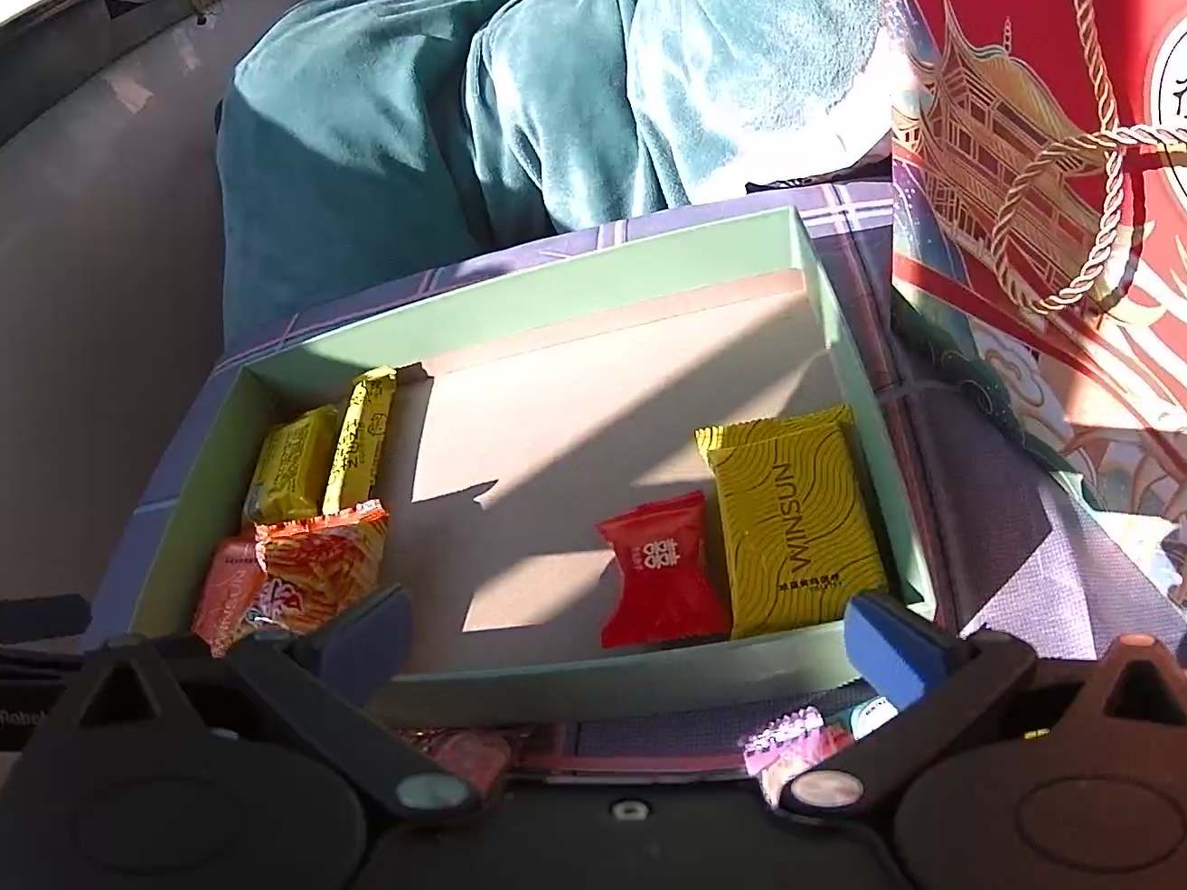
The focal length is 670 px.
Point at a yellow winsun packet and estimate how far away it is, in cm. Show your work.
Position in the image: (793, 514)
Opposite edges: (723, 533), (865, 512)
Size in pixels = √((865 - 723)² + (533 - 512)²) = 144 px
Actual size ≈ 5.7 cm
Distance = focal length · actual size / size in pixels = 670 · 5.7 / 144 = 26.5 cm
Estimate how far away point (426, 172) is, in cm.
58.0
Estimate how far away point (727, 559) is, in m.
0.272
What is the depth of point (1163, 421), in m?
0.179
